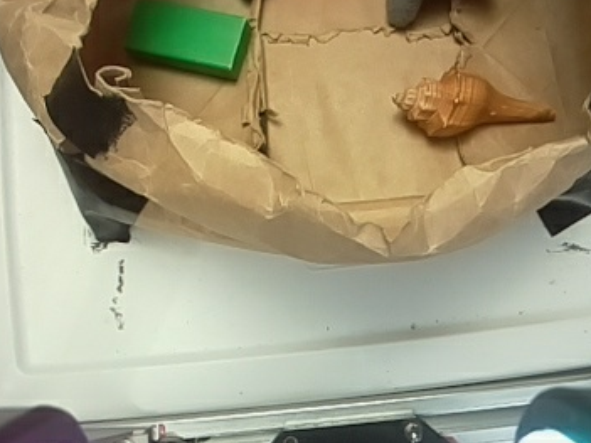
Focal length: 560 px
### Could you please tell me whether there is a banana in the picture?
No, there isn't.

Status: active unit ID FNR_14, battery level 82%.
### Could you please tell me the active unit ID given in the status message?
The active unit ID is FNR_14.

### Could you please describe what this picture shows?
A crumpled brown paper container on a white surface holds a green block, an orange-brown spiral seashell and a partly visible dark grey object, with black tape on the container's sides.

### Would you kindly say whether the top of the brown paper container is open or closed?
It is open.

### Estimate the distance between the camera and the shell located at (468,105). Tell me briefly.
Maybe 27.1 cm.

